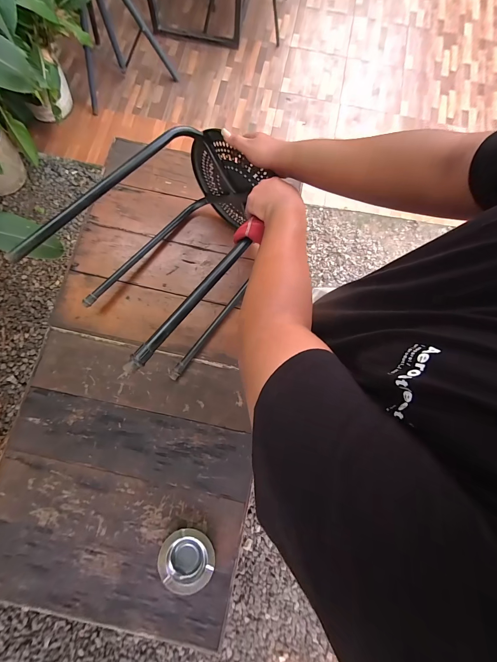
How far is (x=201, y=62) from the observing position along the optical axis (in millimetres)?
1568

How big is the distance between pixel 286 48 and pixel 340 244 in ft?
4.739

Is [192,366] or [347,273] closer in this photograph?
[192,366]

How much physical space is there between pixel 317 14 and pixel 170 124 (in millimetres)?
1327

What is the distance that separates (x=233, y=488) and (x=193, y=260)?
1.902 ft

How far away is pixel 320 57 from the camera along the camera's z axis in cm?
164.9

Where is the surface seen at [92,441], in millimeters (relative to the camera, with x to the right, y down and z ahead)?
(-381, 260, 655)

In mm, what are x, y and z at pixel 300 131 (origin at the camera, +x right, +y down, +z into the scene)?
(320, -1295, 1630)

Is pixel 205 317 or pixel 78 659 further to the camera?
pixel 78 659

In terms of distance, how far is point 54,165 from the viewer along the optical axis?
4.765ft

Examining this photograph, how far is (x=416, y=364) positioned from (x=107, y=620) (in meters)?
0.854

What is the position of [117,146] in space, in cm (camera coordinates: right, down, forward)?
(-39.6, -55.9, 72.9)

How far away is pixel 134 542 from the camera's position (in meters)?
0.644

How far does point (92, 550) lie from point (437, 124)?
2.706 m

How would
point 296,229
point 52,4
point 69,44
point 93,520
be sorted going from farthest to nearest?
point 69,44 > point 52,4 > point 93,520 > point 296,229

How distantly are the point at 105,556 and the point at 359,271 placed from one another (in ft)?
5.050

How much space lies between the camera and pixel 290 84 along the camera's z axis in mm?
1622

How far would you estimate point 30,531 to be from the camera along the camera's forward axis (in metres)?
0.626

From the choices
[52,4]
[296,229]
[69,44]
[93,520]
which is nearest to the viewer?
[296,229]

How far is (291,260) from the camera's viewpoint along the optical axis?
1.045 ft

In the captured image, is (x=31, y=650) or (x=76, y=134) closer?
(x=31, y=650)

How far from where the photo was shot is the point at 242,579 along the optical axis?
4.347 feet

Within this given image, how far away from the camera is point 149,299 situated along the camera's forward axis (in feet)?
2.316
